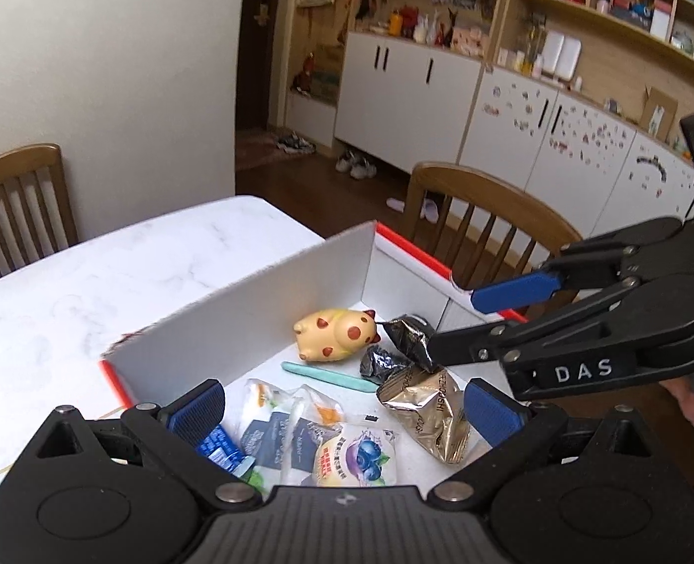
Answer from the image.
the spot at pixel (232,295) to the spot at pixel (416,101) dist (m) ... 2.01
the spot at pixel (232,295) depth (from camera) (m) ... 0.27
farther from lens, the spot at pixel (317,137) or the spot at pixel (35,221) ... spot at pixel (317,137)
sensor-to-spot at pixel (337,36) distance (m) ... 2.19
